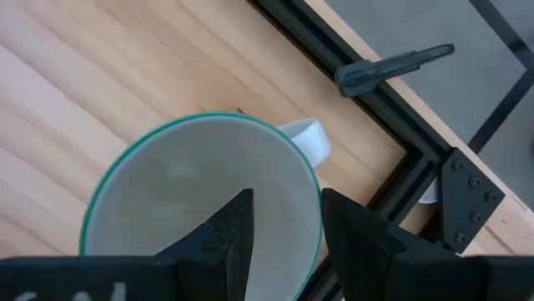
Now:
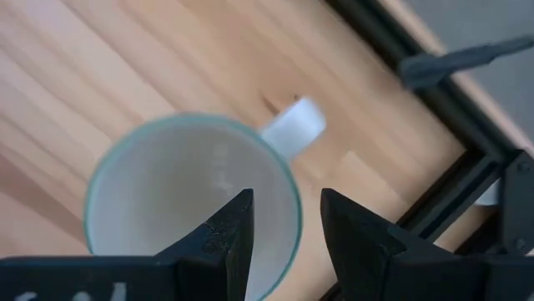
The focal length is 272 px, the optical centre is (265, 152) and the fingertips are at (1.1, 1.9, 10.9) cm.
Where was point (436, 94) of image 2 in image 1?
[374, 99]
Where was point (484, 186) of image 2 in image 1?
[425, 185]
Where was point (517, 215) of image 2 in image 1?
[455, 210]
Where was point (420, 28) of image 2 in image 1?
[355, 37]
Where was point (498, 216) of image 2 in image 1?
[439, 213]
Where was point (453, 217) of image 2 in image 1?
[401, 217]
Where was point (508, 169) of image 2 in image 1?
[443, 167]
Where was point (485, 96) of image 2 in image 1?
[418, 100]
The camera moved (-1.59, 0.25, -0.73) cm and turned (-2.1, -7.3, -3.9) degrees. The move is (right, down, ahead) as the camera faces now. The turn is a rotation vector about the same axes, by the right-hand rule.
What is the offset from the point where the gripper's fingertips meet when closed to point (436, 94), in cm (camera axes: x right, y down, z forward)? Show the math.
In image 1: (374, 99)
Lens distortion: small, but the point shifts too little to triangulate reliably
Estimated depth ≈ 20.2 cm
Right of the camera ≈ 12.9 cm
Down from the camera ≈ -4.3 cm
From the fingertips = (right, down, depth) - fingertips = (12.9, -4.3, 20.2) - (1.1, 1.9, 10.9) = (11.8, -6.2, 9.3) cm
Is that point where the fingertips would close? no
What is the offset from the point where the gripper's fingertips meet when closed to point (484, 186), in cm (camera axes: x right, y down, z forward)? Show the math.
In image 1: (425, 185)
Lens distortion: small, but the point shifts too little to triangulate reliably
Estimated depth ≈ 20.9 cm
Right of the camera ≈ 17.1 cm
Down from the camera ≈ 2.7 cm
From the fingertips = (right, down, depth) - fingertips = (17.1, 2.7, 20.9) - (1.1, 1.9, 10.9) = (16.0, 0.8, 10.0) cm
Is that point where the fingertips would close? no
